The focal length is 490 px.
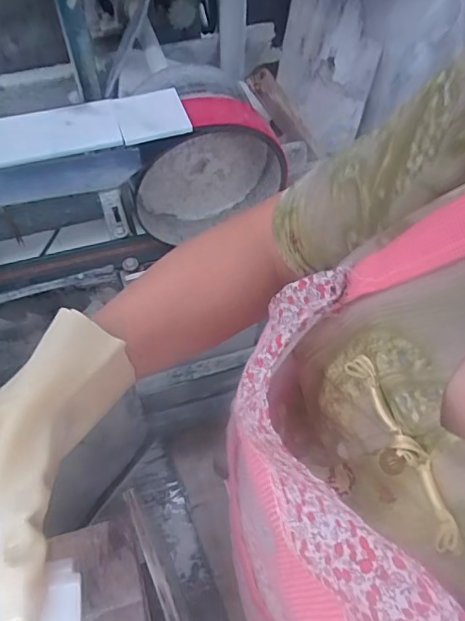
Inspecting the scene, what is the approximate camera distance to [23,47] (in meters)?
1.368

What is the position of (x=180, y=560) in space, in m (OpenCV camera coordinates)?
(-0.118, 0.573, 1.117)

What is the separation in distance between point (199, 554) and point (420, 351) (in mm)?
1098

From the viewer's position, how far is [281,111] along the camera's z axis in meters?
1.171

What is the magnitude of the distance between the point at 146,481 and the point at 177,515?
0.116 m

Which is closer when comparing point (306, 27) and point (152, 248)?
point (152, 248)

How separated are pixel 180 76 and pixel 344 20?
939 millimetres

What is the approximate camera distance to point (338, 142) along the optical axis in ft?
5.504

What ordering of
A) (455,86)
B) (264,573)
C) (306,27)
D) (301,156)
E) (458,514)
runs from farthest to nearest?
(306,27) > (301,156) > (264,573) > (455,86) > (458,514)

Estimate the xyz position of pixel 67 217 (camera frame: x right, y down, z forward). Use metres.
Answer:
(-0.373, -0.211, 1.114)

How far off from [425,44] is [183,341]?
52.52 inches

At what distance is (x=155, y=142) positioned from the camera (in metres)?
0.728

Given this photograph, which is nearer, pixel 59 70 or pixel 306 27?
pixel 59 70

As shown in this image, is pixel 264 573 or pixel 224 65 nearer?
pixel 264 573

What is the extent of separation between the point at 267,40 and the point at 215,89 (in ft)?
2.074

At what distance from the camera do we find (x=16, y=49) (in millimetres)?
1361

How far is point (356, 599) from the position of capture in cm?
18.7

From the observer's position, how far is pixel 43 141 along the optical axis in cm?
70.0

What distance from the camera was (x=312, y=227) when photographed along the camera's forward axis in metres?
0.290

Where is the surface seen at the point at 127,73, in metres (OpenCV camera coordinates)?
(-0.246, -0.551, 1.158)

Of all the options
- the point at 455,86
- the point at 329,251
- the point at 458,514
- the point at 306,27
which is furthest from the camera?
the point at 306,27

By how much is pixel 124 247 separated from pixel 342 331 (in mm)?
819

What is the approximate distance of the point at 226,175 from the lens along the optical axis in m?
0.953
